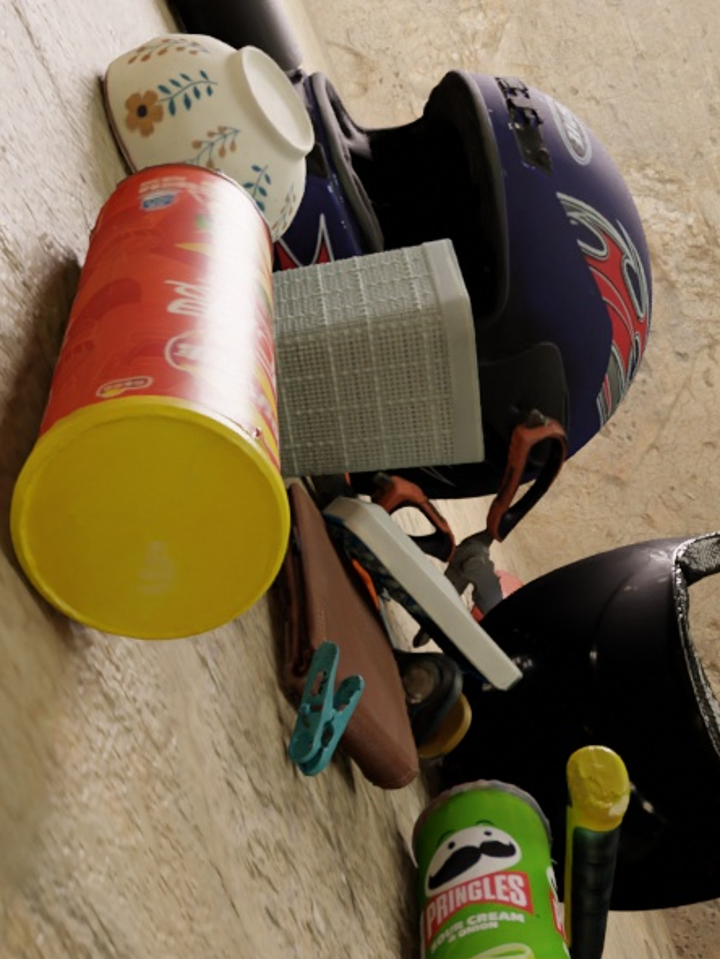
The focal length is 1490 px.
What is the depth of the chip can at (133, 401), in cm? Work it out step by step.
Edges: (238, 185), (102, 633)
Actual span across the line of sight ≈ 14.9 cm
Apparent span = √((238 − 102)² + (633 − 185)²) = 468 px
Distance = focal length × actual span ÷ apparent span = 1490 × 14.9 ÷ 468 = 47.4 cm
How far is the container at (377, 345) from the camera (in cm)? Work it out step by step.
Edges: (382, 251), (380, 471)
Actual span across the line of sight ≈ 11.0 cm
Apparent span = √((382 − 380)² + (471 − 251)²) = 220 px
Distance = focal length × actual span ÷ apparent span = 1490 × 11.0 ÷ 220 = 74.5 cm
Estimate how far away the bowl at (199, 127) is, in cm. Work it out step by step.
Edges: (103, 75), (306, 174)
Actual span across the line of sight ≈ 10.9 cm
Apparent span = √((306 − 103)² + (174 − 75)²) = 226 px
Distance = focal length × actual span ÷ apparent span = 1490 × 10.9 ÷ 226 = 71.9 cm
